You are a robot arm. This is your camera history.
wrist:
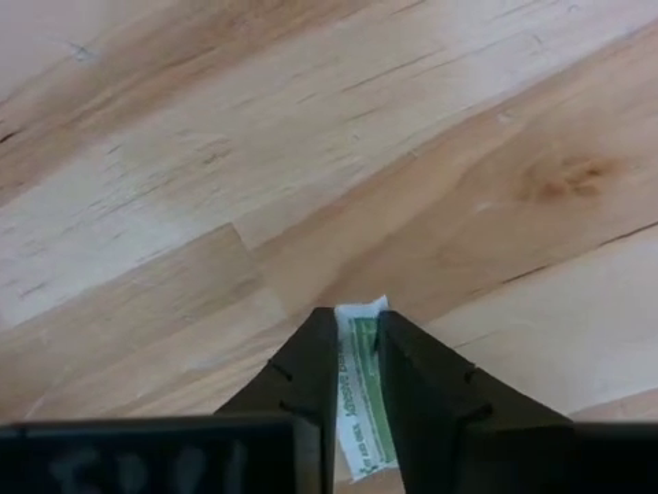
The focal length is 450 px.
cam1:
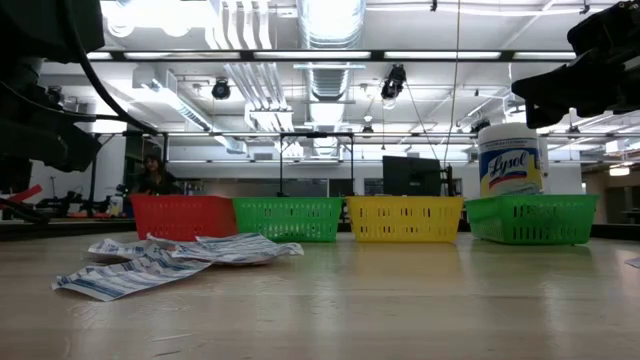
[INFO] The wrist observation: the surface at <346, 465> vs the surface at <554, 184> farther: the surface at <346, 465>
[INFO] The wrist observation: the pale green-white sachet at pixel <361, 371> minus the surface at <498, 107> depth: 0.03 m
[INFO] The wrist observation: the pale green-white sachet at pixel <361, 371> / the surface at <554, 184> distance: 0.06 m
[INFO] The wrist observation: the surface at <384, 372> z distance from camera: 0.10 m
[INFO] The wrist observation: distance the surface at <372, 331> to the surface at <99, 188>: 0.07 m
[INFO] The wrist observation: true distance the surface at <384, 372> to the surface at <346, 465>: 0.05 m
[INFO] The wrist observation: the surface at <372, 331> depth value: 0.11 m
